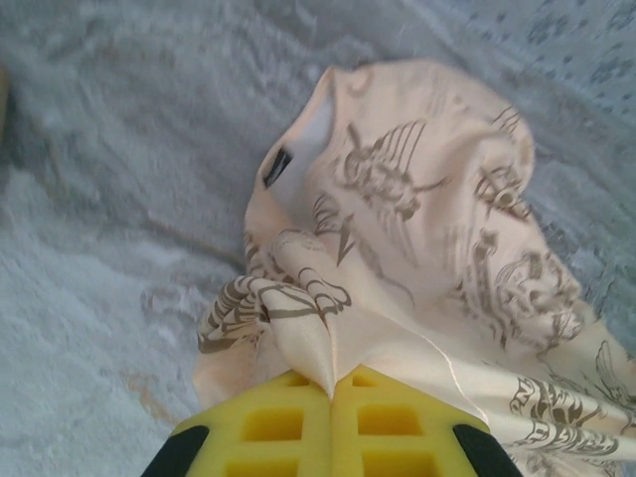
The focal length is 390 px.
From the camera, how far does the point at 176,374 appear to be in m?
0.295

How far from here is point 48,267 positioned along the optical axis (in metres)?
0.281

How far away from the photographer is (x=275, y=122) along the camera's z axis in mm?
369

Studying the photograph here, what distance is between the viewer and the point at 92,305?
0.936ft

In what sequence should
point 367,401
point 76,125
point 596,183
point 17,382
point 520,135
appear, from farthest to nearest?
point 596,183 > point 520,135 > point 76,125 > point 17,382 > point 367,401

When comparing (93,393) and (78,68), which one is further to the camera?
(78,68)

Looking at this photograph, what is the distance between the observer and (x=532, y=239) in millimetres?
404

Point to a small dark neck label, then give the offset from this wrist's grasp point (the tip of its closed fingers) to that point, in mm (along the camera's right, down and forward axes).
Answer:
[276, 165], offset (-43, -102, 264)

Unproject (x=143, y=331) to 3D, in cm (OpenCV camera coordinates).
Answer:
(-13.6, 7.0, 29.3)

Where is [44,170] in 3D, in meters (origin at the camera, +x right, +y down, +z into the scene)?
(-0.212, -0.052, 0.293)

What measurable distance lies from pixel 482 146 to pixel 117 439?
0.420 meters

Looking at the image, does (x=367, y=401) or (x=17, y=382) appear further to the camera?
(x=17, y=382)

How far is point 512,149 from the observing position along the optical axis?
0.433 meters

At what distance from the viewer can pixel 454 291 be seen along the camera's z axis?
0.374m

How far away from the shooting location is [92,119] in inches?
12.33

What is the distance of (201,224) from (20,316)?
0.140m

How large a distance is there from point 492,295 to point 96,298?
346mm

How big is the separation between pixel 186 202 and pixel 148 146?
56 millimetres

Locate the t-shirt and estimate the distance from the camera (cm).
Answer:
[397, 229], 37.5 cm
